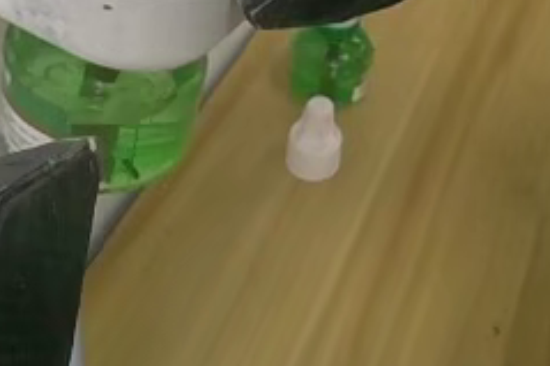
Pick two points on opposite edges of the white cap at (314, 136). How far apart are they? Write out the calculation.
Real size ≈ 4.2 cm
Edges: (314, 97), (314, 183)
Size in pixels = 183 - 97 = 86 px
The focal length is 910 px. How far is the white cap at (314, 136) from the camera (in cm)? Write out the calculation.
Depth = focal length · real size / size in pixels = 910 · 4.2 / 86 = 44.4 cm
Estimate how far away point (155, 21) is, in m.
0.155
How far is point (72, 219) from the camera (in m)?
0.093
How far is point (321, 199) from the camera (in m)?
0.436
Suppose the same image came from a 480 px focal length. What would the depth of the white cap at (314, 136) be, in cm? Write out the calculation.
Depth = focal length · real size / size in pixels = 480 · 4.2 / 86 = 23.4 cm
